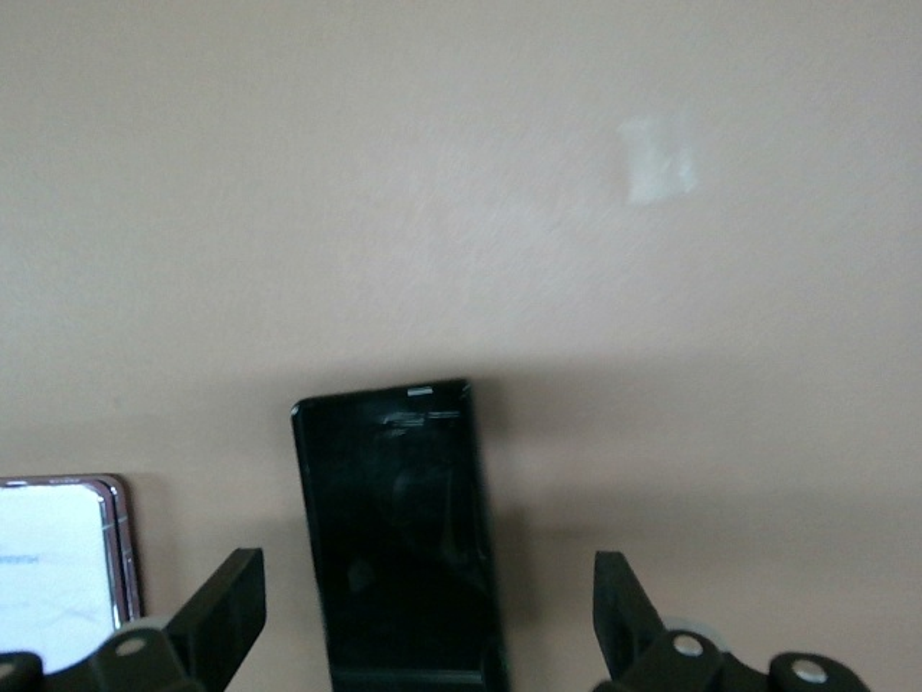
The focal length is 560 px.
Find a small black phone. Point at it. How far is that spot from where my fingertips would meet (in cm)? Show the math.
Where the fingertips would meet: pixel (430, 563), depth ≈ 16.4 cm
Small black phone: pixel (392, 476), depth ≈ 20.7 cm
Ahead = object depth - fingertip depth = 20.7 - 16.4 = 4.3 cm
Right of the fingertips ≈ -1.7 cm
Down from the fingertips ≈ -1.6 cm
Total distance = √(ahead² + right² + down²) = √(4.3² + (-1.7)² + (-1.6)²) = 4.9 cm
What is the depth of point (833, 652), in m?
0.22
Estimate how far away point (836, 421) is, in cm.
21.1
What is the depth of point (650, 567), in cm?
22.0
